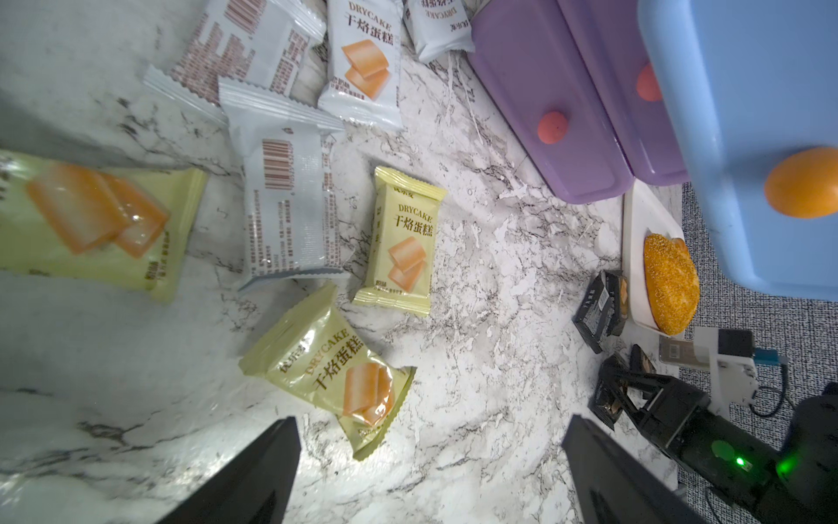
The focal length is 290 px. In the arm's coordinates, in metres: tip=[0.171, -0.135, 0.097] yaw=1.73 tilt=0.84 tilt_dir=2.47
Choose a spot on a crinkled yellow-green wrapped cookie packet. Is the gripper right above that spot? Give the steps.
Crinkled yellow-green wrapped cookie packet: pixel (330, 376)
Going straight down, the gripper lands at: (344, 380)
Error right in the image: about -0.007 m
Error up in the image: about 0.002 m
Image right, in the arm's axes = (cos(yaw), sin(yaw)) = (cos(1.73), sin(1.73)) = (-0.159, 0.987)
Image up, in the arm's axes = (-sin(yaw), cos(yaw)) = (-0.987, -0.159)
Move = error right * image right + error up * image up = -0.007 * (-0.159, 0.987) + 0.002 * (-0.987, -0.159) = (-0.001, -0.007) m
New position = tip + move = (0.171, -0.135) + (-0.001, -0.007) = (0.170, -0.142) m
Length of the move = sqrt((-0.001)^2 + (-0.007)^2) = 0.007 m
Lined up (within 0.02 m)? 0.007 < 0.02, so yes
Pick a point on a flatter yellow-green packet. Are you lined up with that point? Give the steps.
Flatter yellow-green packet: pixel (402, 241)
Going straight down, the gripper lands at: (344, 380)
Error right in the image: about 0.040 m
Error up in the image: about 0.070 m
Image right, in the arm's axes = (cos(yaw), sin(yaw)) = (cos(1.73), sin(1.73)) = (-0.159, 0.987)
Image up, in the arm's axes = (-sin(yaw), cos(yaw)) = (-0.987, -0.159)
Move = error right * image right + error up * image up = 0.040 * (-0.159, 0.987) + 0.070 * (-0.987, -0.159) = (-0.075, 0.028) m
New position = tip + move = (0.171, -0.135) + (-0.075, 0.028) = (0.096, -0.107) m
Length of the move = sqrt((-0.075)^2 + 0.028^2) = 0.080 m
Lined up (within 0.02 m)? 0.080 >= 0.02, so no
